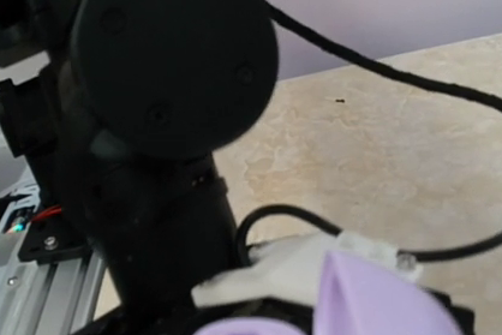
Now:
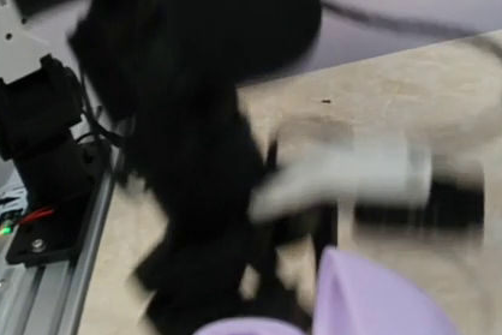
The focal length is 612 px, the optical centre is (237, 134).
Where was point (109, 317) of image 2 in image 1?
hidden
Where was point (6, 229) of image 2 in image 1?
[18, 227]
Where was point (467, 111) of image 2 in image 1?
[482, 111]
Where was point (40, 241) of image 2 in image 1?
[52, 239]
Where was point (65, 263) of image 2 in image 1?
[77, 261]
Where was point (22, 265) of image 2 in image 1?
[34, 263]
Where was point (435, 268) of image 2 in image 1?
[450, 270]
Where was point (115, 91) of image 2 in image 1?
moved
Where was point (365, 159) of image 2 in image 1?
moved
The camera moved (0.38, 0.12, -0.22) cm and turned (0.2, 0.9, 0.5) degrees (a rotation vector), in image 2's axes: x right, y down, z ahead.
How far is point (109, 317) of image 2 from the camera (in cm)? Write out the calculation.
Match in image 1: hidden, so can't triangulate
Depth ≈ 42.8 cm
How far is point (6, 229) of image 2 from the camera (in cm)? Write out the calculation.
Match in image 1: (18, 227)
Lens distortion: too large to triangulate
Depth ≈ 56.7 cm
